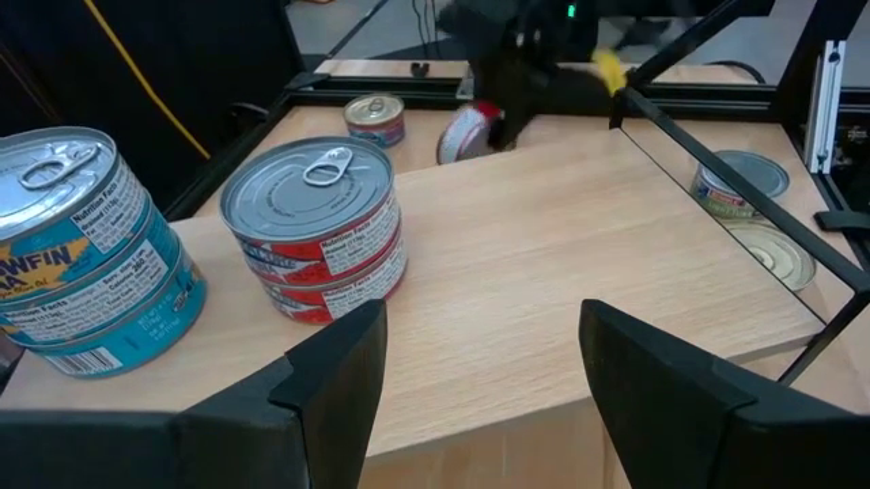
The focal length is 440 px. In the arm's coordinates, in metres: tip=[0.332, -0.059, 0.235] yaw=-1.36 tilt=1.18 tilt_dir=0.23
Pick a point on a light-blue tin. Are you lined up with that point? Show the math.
Light-blue tin: pixel (123, 347)
Spot straight below the gripper: (477, 480)
Error right in the picture ≈ -0.171 m
Error up in the picture ≈ 0.057 m
Picture right, in the arm's axes = (cos(yaw), sin(yaw)) = (cos(-1.36), sin(-1.36)) = (0.209, -0.978)
Picture up, in the arm's axes = (-sin(yaw), cos(yaw)) = (0.978, 0.209)
Move = error right × picture right + error up × picture up = -0.171 × (0.209, -0.978) + 0.057 × (0.978, 0.209) = (0.020, 0.179) m
New position = tip + move = (0.332, -0.059) + (0.020, 0.179) = (0.352, 0.120) m
Length of the move = √(0.020² + 0.179²) = 0.180 m
Lined up (within 0.02 m)? 0.180 ≥ 0.02, so no
